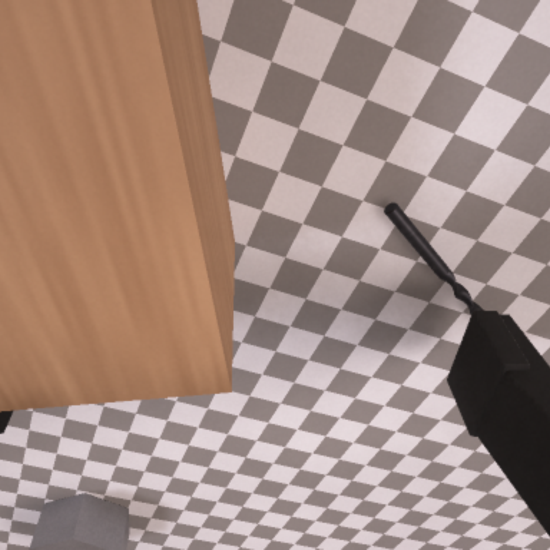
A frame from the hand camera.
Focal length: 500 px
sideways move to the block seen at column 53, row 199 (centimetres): left: 2.2
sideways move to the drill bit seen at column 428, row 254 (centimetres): right: 4.5
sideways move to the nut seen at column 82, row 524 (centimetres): left: 5.6
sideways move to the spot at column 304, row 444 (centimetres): right: 2.2
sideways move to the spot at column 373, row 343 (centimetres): right: 3.8
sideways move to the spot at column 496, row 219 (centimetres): right: 6.0
